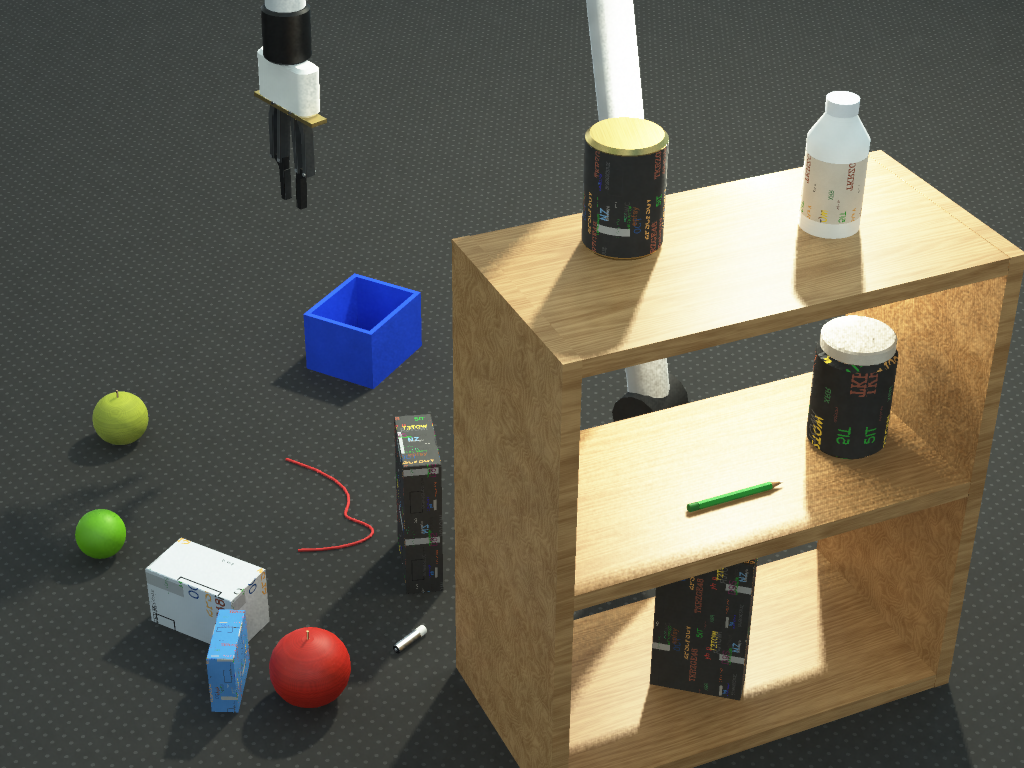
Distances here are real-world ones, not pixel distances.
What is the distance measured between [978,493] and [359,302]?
0.994 m

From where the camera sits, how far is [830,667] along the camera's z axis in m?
1.949

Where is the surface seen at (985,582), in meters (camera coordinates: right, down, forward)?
(0.537, 0.225, 2.098)

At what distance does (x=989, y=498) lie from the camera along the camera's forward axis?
7.325ft

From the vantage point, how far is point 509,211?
2.844m

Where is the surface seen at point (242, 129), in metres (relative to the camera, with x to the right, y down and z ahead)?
(-0.449, -0.424, 3.082)

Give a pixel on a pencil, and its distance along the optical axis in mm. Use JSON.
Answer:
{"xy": [731, 496], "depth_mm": 1771}

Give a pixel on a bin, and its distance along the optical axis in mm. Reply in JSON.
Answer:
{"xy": [359, 346], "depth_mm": 2397}

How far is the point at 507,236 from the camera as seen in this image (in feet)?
5.560

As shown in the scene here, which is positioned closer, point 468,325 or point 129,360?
point 468,325

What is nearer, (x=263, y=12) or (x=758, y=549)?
(x=758, y=549)

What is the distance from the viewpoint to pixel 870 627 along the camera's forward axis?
200.4 centimetres

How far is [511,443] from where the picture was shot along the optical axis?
5.456ft

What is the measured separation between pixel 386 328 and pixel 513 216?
489 millimetres

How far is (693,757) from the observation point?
1.841 meters

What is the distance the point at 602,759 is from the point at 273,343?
0.906m

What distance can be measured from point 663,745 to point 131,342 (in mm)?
1032

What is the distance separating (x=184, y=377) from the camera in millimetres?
2443
